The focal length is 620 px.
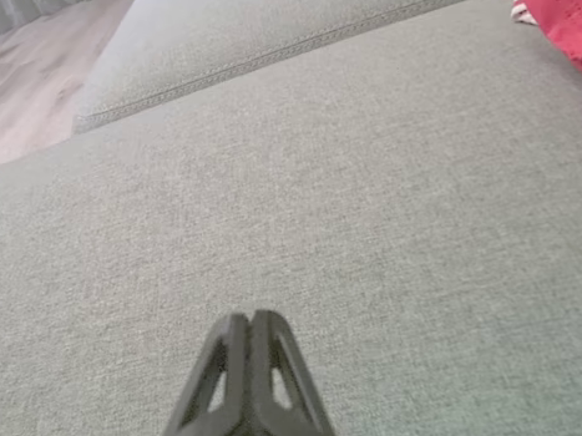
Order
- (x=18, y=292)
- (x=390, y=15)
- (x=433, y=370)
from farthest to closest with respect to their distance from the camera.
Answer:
(x=390, y=15), (x=18, y=292), (x=433, y=370)

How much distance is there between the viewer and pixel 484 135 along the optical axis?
26.4 cm

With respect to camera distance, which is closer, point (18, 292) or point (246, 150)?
point (18, 292)

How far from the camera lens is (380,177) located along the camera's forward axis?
0.850 feet

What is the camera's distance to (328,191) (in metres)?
0.262

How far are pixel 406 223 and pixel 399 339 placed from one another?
0.179ft

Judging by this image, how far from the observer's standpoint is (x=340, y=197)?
25.5cm

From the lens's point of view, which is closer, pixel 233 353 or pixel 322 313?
pixel 233 353

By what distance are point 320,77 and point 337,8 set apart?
27.1 cm

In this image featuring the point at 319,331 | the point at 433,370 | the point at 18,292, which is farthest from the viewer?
the point at 18,292

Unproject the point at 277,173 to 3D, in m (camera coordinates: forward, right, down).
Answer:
(0.284, -0.007, -0.020)

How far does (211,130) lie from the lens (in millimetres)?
353

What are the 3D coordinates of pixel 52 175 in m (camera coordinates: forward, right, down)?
(0.378, -0.149, -0.027)

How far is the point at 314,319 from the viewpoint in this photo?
205 millimetres

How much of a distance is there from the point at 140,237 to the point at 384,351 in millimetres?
135

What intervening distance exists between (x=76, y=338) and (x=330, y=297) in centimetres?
10.1

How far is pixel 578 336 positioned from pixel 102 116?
564 mm

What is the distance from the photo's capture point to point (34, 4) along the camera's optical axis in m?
3.618

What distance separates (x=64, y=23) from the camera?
10.451ft

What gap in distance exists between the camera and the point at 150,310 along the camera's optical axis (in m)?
0.230

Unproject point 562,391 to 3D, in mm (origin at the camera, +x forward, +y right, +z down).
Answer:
(163, 72, 46)

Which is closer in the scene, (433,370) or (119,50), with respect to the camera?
(433,370)

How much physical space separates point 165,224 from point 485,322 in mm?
149
